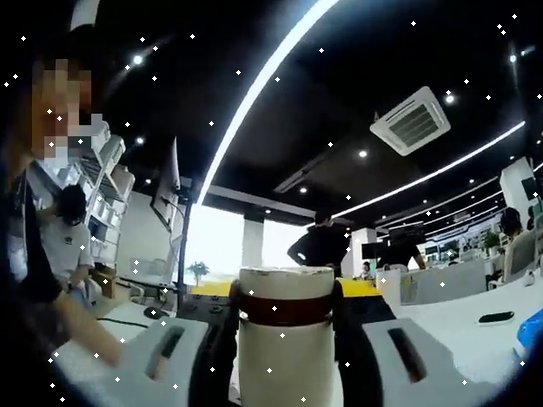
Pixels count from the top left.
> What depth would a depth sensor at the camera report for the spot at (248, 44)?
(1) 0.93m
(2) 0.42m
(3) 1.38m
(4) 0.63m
(3) 1.38m
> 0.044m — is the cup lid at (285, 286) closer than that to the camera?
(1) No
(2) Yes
(1) No
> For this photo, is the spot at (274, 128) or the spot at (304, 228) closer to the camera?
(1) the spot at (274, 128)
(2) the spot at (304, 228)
(1) the spot at (274, 128)
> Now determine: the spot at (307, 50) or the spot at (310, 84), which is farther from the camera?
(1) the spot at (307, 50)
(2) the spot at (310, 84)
(2) the spot at (310, 84)
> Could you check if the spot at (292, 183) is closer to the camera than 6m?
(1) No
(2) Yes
(2) Yes
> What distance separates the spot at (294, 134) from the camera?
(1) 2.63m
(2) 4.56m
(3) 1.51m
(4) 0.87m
(1) 2.63m
